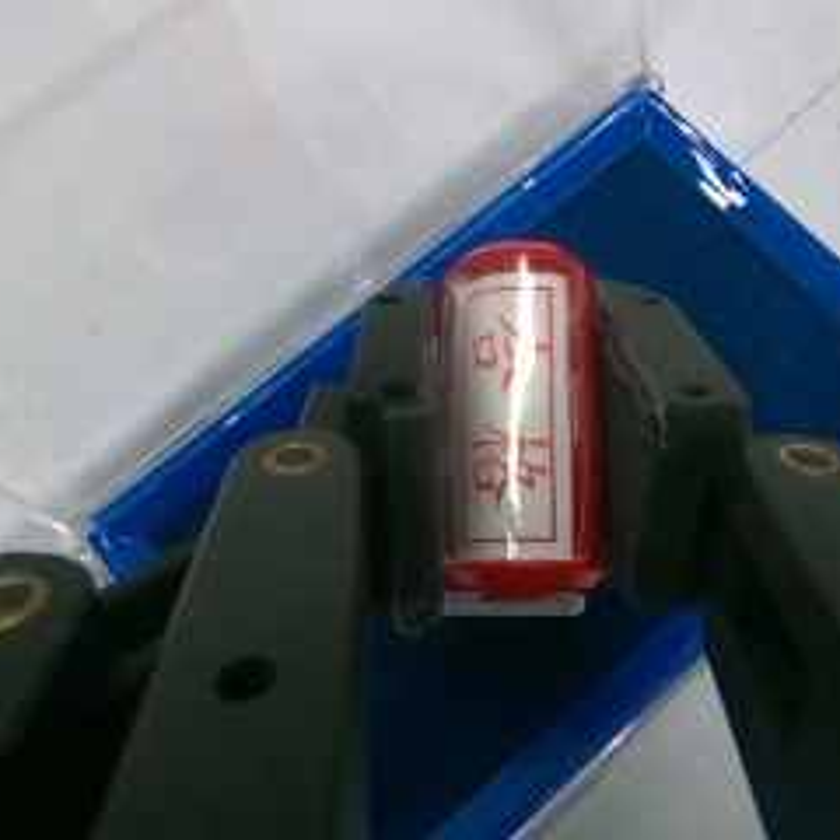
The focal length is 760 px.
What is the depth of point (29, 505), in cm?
14.5
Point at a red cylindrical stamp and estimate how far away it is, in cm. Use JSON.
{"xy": [516, 344], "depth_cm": 10.3}
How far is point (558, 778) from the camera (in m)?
0.116
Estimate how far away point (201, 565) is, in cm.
6.4
